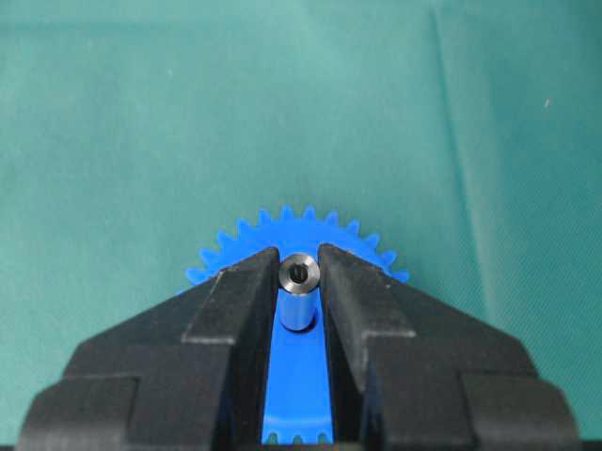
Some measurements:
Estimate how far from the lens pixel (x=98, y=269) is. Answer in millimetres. Roughly 254 mm.
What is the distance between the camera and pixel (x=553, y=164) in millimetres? Roughly 273 mm.
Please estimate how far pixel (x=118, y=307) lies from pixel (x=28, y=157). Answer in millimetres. Roughly 83 mm.
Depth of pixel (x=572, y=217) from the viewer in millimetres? Roughly 266 mm.
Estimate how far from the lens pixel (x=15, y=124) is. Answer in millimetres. Roughly 276 mm.
